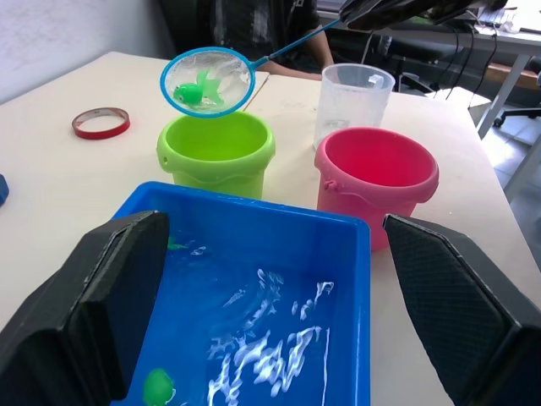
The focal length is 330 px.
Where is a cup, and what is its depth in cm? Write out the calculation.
Location: (356, 90)
Edge pixels: (319, 104), (383, 112)
Apparent size = √((383 − 319)² + (112 − 104)²) = 64 px
Physical size ≈ 8.5 cm
Depth = focal length × physical size ÷ apparent size = 330 × 8.5 ÷ 64 = 43.8 cm
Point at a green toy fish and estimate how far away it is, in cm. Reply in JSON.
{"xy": [188, 93], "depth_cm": 29.1}
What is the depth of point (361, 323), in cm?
19.2
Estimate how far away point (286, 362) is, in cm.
23.3
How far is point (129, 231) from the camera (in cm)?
7.3
